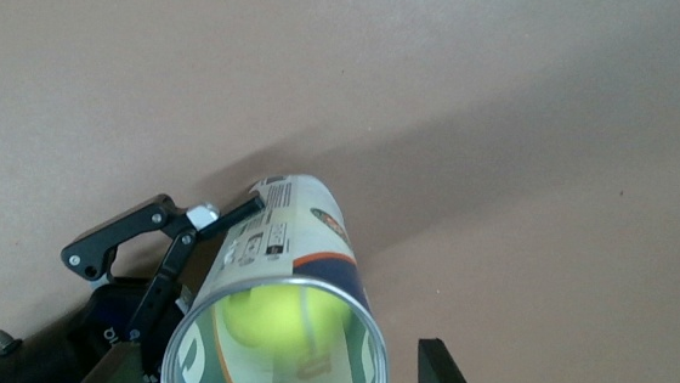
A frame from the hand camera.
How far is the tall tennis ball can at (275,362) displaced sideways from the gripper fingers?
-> 6 mm left
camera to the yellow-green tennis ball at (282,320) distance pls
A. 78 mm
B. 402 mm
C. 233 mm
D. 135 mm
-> C. 233 mm
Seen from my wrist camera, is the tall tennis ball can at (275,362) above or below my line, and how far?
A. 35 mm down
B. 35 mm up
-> A. 35 mm down
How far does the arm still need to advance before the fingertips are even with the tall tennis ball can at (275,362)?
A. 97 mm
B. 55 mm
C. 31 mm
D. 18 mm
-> B. 55 mm
